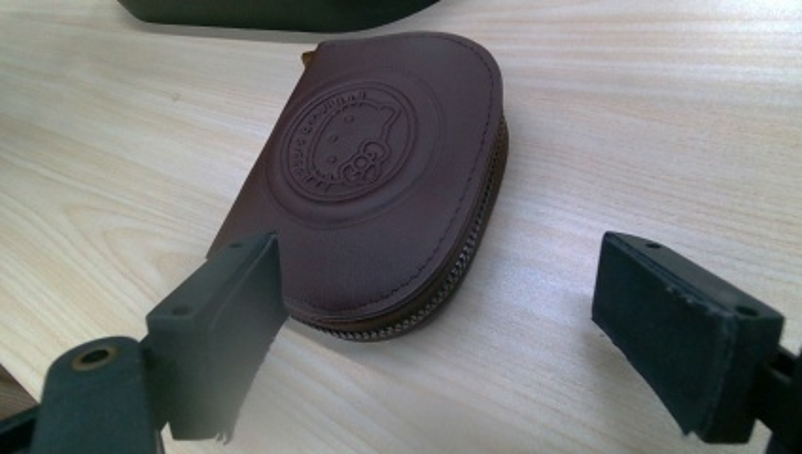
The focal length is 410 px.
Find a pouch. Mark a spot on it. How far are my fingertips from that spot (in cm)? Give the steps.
Where the fingertips would meet: at (432, 250), depth ≈ 11.2 cm
Pouch: at (375, 182), depth ≈ 12.7 cm
Ahead = object depth - fingertip depth = 12.7 - 11.2 = 1.5 cm
Right of the fingertips ≈ -1.6 cm
Down from the fingertips ≈ -2.0 cm
Total distance = sqrt(ahead^2 + right^2 + down^2) = sqrt(1.5^2 + (-1.6)^2 + (-2.0)^2) = 3.0 cm
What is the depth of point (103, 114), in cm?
24.4
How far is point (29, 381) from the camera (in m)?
0.174
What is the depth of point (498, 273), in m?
0.131
